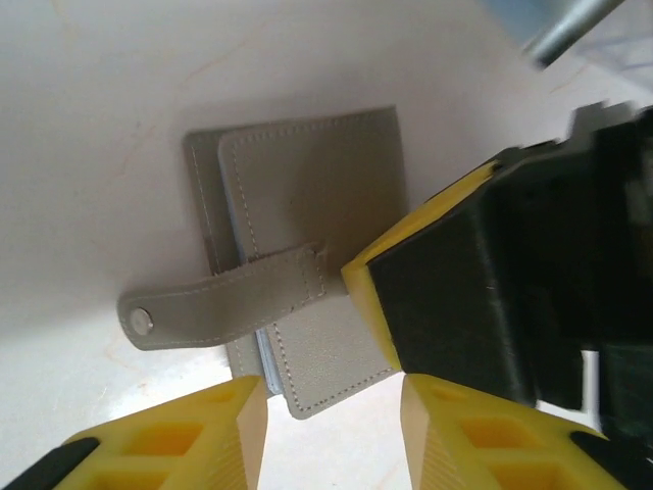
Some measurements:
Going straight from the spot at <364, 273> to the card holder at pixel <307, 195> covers 1.8 in.
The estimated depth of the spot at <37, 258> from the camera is 5.2 in.
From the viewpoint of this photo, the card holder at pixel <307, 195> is 5.7 in away.
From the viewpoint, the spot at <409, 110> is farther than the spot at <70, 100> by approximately 1.6 in.
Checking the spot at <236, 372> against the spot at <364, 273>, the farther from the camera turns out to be the spot at <236, 372>.
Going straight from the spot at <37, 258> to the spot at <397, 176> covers 5.3 in.
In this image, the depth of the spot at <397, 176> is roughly 6.6 in.
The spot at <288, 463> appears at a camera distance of 6.7 in.
